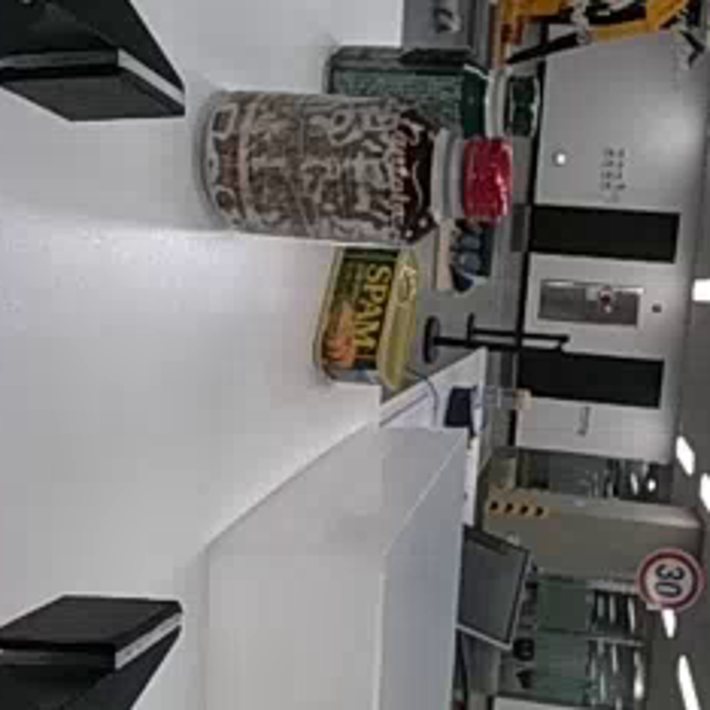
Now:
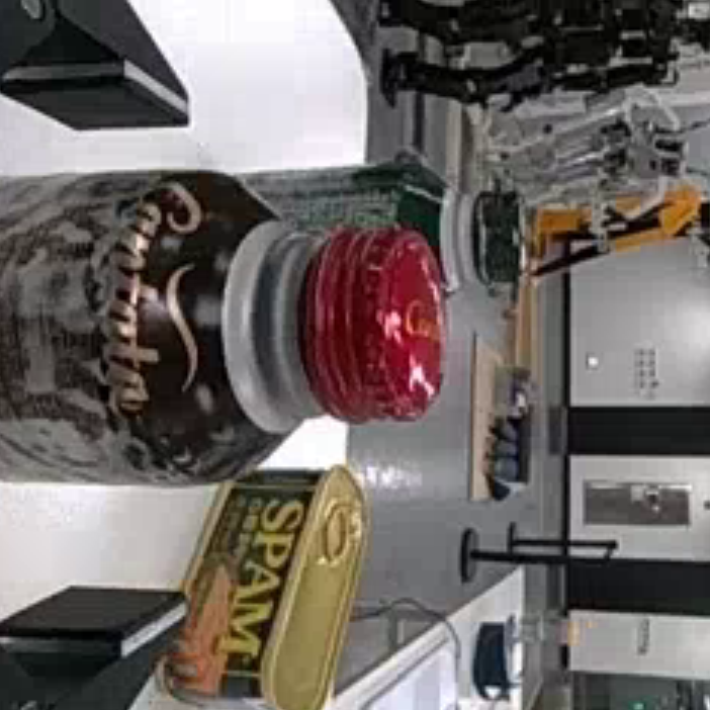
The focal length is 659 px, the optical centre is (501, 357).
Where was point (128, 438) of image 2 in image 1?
[393, 229]
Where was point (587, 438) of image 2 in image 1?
[548, 237]
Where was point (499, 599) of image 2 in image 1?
[467, 369]
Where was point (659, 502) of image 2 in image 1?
[612, 303]
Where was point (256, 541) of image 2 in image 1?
[364, 288]
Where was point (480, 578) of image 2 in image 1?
[442, 358]
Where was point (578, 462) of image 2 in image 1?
[537, 260]
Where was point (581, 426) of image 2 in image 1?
[543, 224]
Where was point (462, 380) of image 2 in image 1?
hidden
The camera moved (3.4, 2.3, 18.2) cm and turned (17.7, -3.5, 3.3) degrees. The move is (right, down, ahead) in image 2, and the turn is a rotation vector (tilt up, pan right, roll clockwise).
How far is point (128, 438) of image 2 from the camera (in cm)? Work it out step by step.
In image 1: (393, 229)
Lens distortion: small
Without the rotation = (393, 229) rotated by (-17.7, 3.5, -3.3) degrees = (434, 440)
Parallax in x = 434 - 128 = 306 px
Pixels from centre = 434 - 501 = -67 px
Depth = (focal length · move right - pixels from centre · move ahead) / parallax = (659 · 3.4 - (-67) · 18.2) / 306 = (2240.6 - (-1219.4)) / 306 = 3460 / 306 = 11.3 cm
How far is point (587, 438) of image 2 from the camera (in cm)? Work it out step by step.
In image 1: (548, 237)
Lens distortion: small
Without the rotation = (548, 237) rotated by (-17.7, 3.5, -3.3) degrees = (587, 439)
Parallax in y = 439 - 438 = 1 px, too small to triangulate
Depth by eye ≈ 723.8 cm
